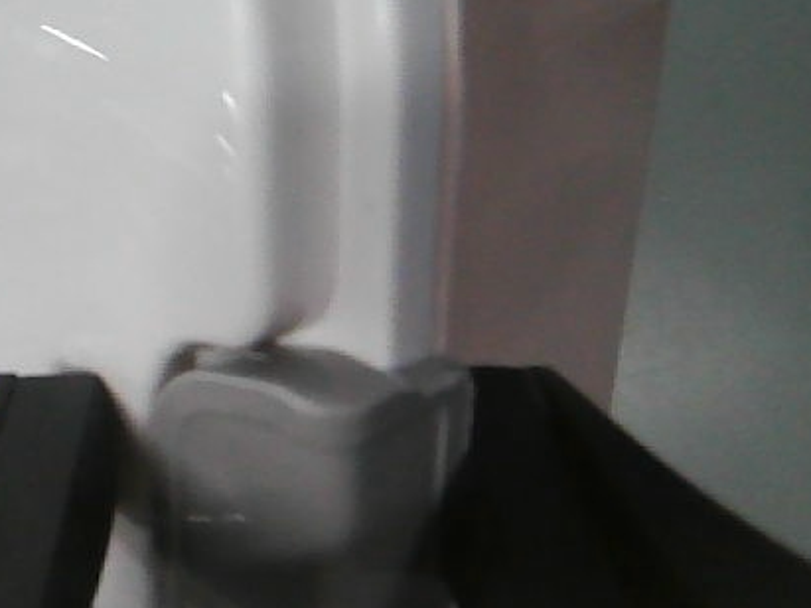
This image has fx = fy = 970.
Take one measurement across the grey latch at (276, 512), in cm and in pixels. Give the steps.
True size ≈ 2.9 cm
Opposite edges: (156, 512), (433, 512)
Apparent size = 433 - 156 = 277 px
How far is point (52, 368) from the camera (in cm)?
11.8
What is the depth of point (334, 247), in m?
0.097
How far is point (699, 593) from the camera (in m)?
0.070
